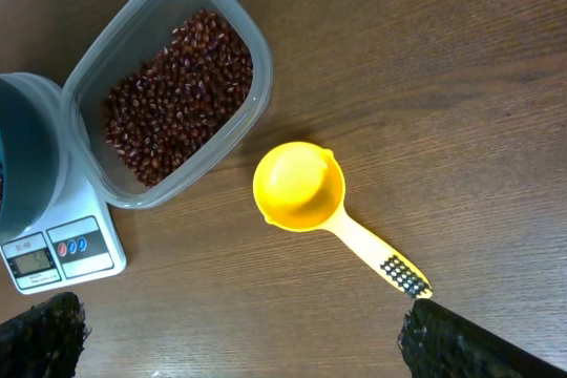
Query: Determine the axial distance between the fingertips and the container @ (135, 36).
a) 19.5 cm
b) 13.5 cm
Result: a
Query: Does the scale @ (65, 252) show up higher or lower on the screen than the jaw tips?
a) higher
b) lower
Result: a
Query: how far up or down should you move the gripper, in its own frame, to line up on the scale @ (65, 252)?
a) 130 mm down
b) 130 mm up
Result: a
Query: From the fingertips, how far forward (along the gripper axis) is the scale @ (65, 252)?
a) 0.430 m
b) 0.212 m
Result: b
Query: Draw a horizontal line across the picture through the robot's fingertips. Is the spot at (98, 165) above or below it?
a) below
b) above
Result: b
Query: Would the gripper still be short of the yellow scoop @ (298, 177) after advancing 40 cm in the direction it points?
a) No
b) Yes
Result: a
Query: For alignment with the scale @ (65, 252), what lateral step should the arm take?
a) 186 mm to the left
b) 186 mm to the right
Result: a
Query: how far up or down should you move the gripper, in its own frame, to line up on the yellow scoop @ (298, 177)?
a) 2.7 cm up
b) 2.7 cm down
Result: b
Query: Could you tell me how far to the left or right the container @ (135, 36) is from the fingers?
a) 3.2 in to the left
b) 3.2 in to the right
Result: a
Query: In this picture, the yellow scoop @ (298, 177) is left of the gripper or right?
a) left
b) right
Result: b
